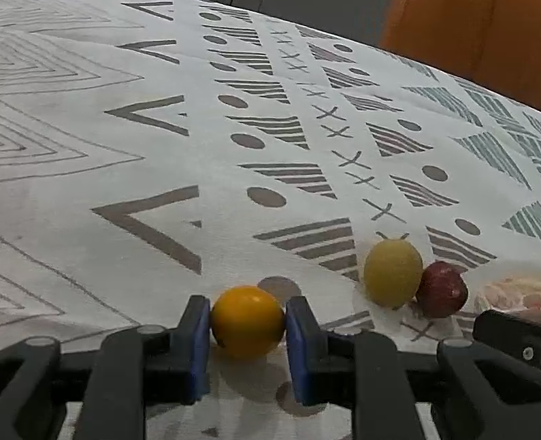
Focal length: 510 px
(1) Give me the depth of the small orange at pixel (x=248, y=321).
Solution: about 14.0 cm
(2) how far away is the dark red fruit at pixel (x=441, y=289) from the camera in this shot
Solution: about 20.5 cm
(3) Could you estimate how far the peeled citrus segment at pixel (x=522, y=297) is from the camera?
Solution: about 23.1 cm
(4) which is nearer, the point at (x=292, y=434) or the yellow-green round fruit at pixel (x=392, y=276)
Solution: the point at (x=292, y=434)
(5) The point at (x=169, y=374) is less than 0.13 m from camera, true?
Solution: yes
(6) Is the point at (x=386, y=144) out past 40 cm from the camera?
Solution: no
